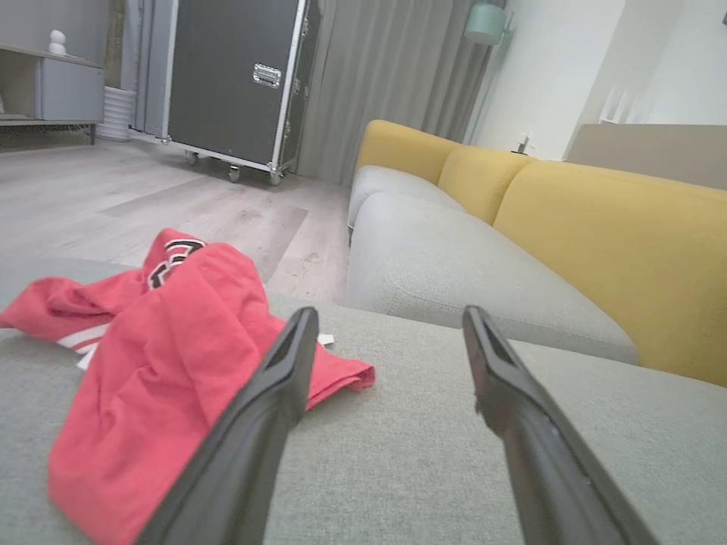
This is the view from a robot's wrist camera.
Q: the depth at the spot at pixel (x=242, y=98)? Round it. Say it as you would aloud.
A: Two hundred thirty-four centimetres.
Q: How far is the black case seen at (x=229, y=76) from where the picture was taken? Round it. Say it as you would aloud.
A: Two hundred twenty-nine centimetres.
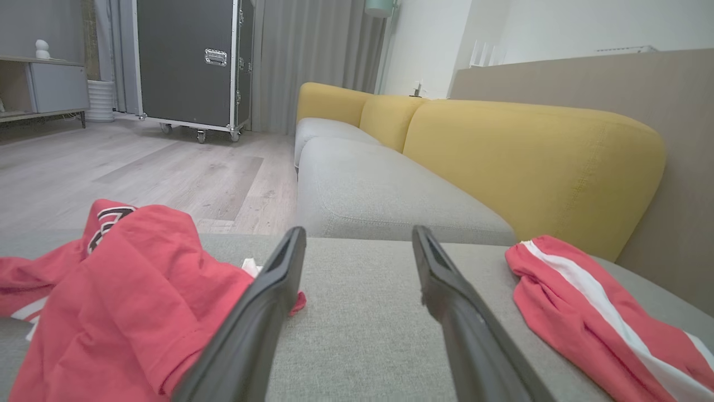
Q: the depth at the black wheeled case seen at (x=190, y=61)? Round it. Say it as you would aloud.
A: Two hundred three centimetres.
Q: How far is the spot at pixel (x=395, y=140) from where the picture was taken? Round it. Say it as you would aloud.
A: One hundred seventy-four centimetres.
